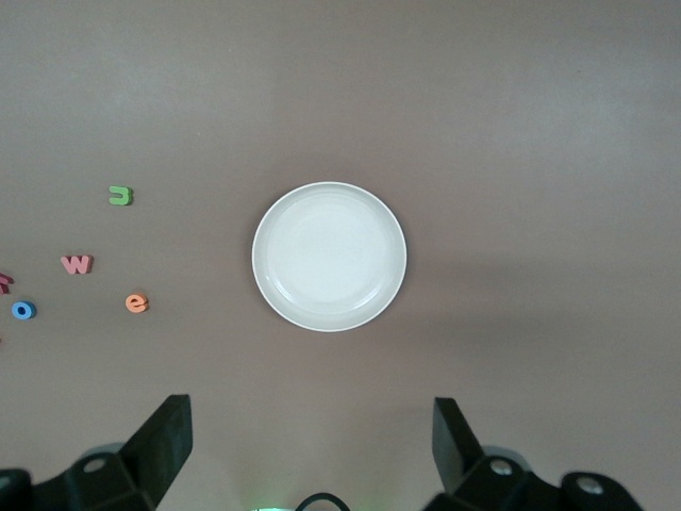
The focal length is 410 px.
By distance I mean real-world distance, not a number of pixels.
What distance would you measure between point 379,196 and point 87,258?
1.278 feet

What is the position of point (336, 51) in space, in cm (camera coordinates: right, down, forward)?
(-0.8, -24.9, 49.6)

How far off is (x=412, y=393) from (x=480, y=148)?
35.6cm

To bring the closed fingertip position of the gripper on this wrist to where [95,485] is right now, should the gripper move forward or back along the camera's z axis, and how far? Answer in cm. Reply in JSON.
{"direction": "back", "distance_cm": 6.6}

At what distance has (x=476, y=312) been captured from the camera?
57.8 cm

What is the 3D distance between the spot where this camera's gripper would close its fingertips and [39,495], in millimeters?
90

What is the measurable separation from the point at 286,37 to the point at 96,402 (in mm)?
565

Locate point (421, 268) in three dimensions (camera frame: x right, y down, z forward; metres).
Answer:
(0.107, 0.016, 0.561)

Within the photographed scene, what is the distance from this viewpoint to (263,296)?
563mm

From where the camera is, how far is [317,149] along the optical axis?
0.52m

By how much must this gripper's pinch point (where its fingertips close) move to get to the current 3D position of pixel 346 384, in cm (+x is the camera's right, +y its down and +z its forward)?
(1.5, 12.5, 43.4)

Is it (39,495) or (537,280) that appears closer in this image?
(39,495)

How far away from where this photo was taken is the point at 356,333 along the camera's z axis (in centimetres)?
57.9

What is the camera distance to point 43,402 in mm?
587

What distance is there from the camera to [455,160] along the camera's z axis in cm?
53.0

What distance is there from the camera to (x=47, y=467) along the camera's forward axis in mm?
612

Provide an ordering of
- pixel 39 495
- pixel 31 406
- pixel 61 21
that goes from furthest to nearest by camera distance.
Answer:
pixel 31 406
pixel 61 21
pixel 39 495

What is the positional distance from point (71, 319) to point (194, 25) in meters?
0.42

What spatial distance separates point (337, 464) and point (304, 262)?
0.32 m

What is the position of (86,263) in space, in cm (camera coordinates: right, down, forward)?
(-33.6, 0.8, 53.5)

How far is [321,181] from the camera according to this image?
1.741 ft

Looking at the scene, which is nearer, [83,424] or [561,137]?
[561,137]

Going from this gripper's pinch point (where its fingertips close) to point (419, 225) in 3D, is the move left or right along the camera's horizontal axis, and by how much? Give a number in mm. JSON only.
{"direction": "right", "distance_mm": 112}

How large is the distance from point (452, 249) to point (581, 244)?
17.9 cm

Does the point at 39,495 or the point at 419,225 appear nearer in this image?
the point at 39,495

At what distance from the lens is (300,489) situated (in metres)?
0.64

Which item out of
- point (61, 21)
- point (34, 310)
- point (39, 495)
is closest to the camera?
point (39, 495)
